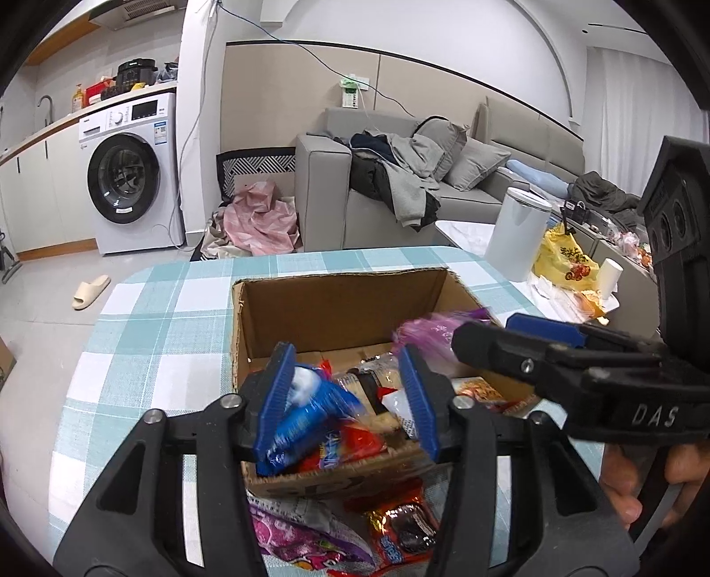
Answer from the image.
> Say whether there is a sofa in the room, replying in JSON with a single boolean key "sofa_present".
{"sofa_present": true}
> Which is nearer in depth, pixel (445,294) or the white bin @ (515,231)?
Pixel (445,294).
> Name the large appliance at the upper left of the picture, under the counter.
It is a white front-loading washing machine with a dark round door.
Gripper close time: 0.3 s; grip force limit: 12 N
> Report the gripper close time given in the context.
0.3 s
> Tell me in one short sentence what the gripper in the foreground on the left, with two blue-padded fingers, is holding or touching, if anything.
It does not clearly hold anything; its open fingers are in front of a box of packaged snacks.
